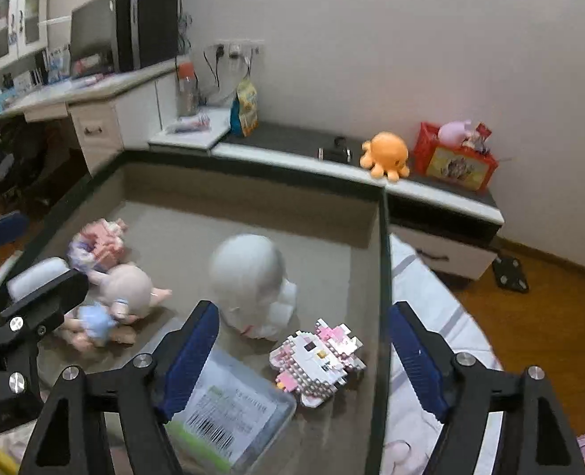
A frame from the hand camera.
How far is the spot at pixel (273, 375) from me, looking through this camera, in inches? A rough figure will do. about 6 inches
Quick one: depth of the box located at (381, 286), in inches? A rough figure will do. about 7 inches
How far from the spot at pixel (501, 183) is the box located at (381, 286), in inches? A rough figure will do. about 54 inches
